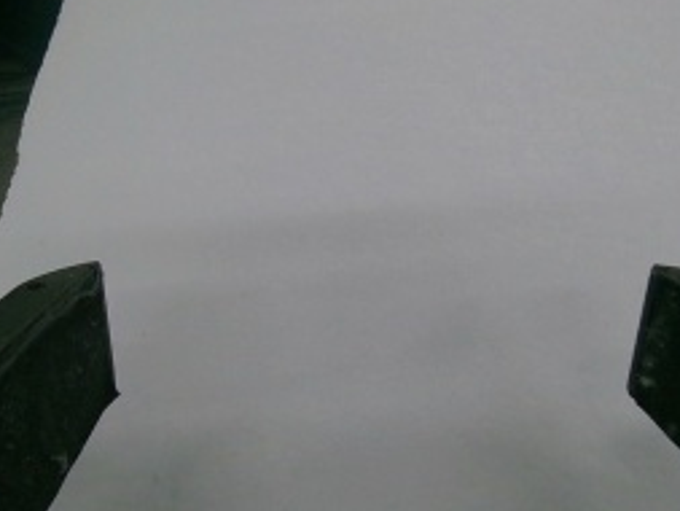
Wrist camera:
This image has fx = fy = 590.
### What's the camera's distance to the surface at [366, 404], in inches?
About 5.8 in.

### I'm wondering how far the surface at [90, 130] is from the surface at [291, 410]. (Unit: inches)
About 5.4 in.

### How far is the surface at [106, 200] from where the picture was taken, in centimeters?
About 19.5 cm.

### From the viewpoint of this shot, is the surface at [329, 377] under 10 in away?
Yes.

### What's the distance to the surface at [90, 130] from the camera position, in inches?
About 8.5 in.

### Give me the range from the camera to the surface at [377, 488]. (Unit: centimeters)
About 13.3 cm.

